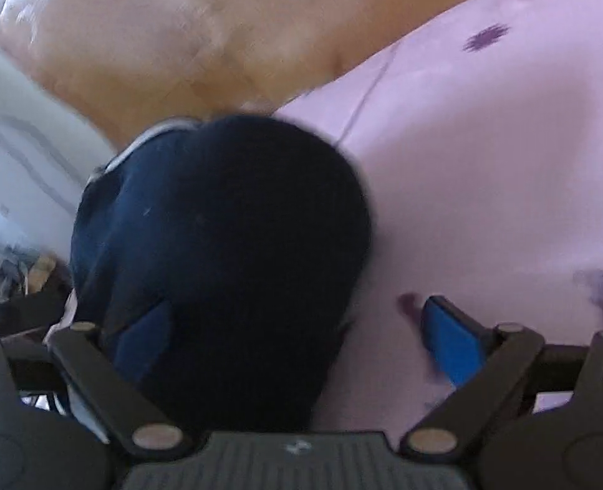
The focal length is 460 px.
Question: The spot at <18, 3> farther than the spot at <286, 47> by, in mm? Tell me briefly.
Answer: Approximately 66 mm.

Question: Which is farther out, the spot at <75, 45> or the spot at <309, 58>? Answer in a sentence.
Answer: The spot at <75, 45> is the farther one.

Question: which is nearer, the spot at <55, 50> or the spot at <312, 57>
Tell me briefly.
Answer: The spot at <312, 57>, by the look of it.

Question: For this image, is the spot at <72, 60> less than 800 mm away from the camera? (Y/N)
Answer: Y

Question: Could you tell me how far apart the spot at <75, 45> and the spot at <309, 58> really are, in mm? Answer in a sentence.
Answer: They're about 354 mm apart.

